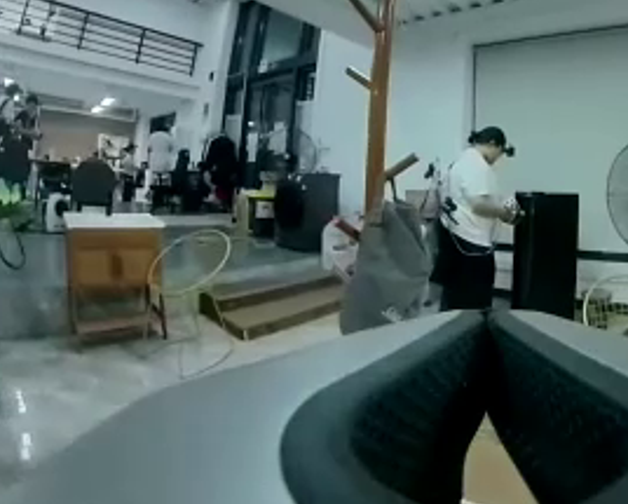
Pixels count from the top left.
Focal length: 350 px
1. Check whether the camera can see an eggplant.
no
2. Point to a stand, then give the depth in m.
(x=378, y=83), 0.65 m
